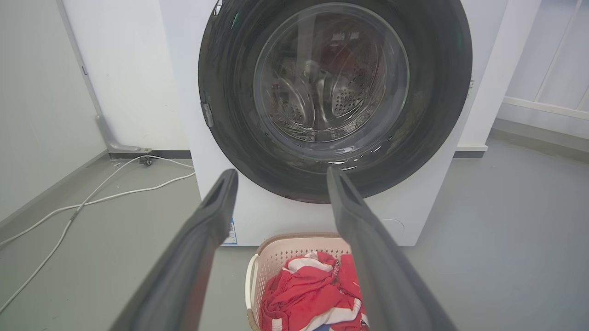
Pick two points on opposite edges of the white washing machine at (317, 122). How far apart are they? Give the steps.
True size ≈ 60.1 cm
Edge pixels: (184, 122), (464, 122)
Apparent size = 464 - 184 = 280 px
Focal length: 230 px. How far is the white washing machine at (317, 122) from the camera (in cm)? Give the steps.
Distance = focal length * true size / apparent size = 230 * 60.1 / 280 = 49.4 cm
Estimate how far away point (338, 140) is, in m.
0.543
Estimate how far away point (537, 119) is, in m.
1.424
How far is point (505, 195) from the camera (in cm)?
92.1
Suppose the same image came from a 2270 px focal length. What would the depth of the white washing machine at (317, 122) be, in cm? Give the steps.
Distance = focal length * true size / apparent size = 2270 * 60.1 / 280 = 487.2 cm
